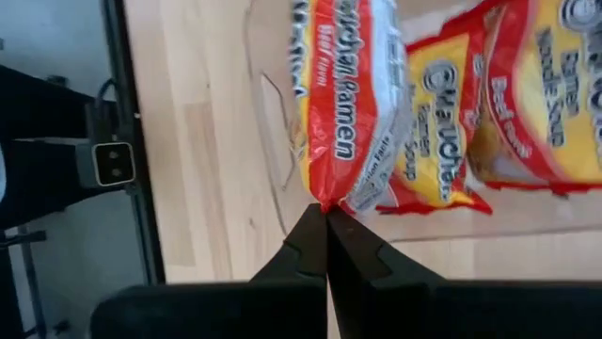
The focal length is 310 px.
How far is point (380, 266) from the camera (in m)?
0.065
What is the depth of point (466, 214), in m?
0.255
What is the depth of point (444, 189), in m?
0.189
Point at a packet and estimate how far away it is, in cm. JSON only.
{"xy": [429, 188], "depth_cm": 19.3}
